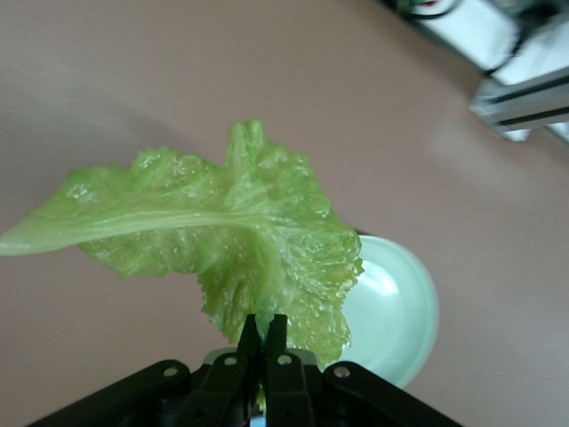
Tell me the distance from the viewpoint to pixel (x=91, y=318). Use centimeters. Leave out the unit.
34.3
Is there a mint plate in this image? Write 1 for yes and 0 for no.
1
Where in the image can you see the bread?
Can't see any bread
